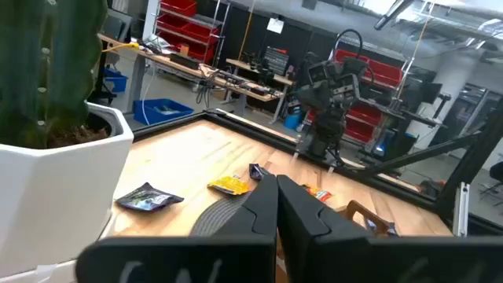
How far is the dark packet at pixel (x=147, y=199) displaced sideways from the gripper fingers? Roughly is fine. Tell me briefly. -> Roughly 159 mm left.
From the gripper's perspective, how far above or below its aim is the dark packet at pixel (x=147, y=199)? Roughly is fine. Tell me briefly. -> Looks like 138 mm down.
